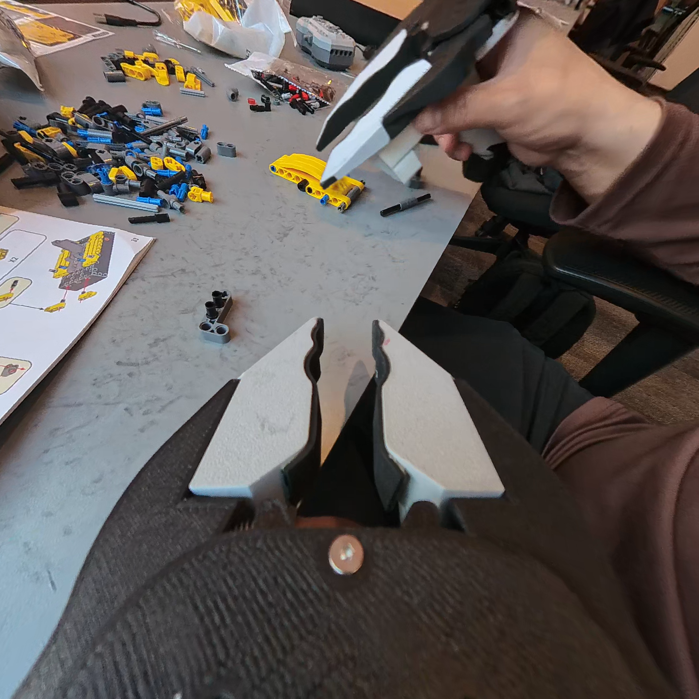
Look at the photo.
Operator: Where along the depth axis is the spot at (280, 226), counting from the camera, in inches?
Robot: Roughly 8.8 inches.
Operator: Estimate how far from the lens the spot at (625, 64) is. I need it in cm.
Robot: Roughly 228.3 centimetres.
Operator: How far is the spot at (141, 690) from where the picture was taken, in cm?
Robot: Roughly 3.7 centimetres.
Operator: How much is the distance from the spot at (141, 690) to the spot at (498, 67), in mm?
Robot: Roughly 305 millimetres.
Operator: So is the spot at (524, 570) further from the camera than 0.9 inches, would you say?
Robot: Yes.
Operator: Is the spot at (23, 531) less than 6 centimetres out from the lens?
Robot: No.
